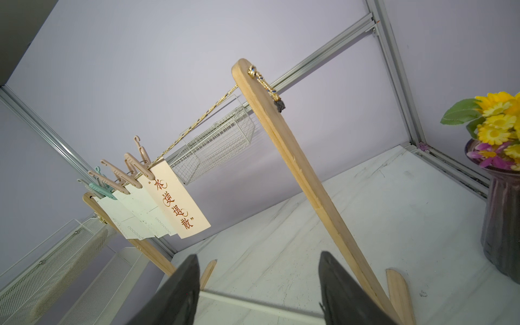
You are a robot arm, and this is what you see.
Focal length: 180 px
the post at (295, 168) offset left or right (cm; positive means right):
4
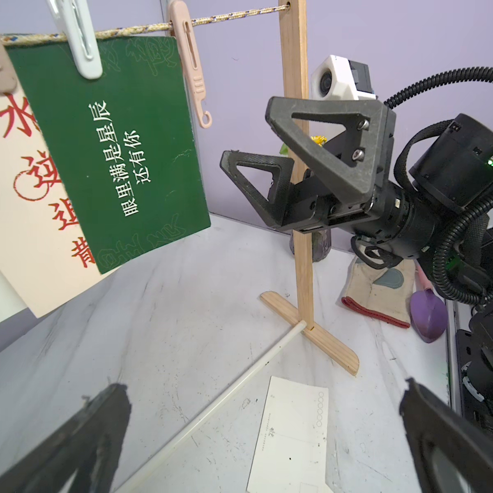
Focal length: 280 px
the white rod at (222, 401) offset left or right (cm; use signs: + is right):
-7
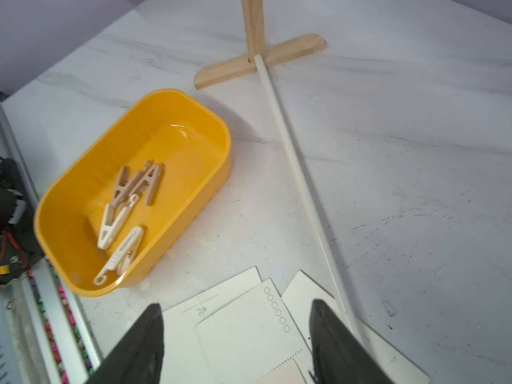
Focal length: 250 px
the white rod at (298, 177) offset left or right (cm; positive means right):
8
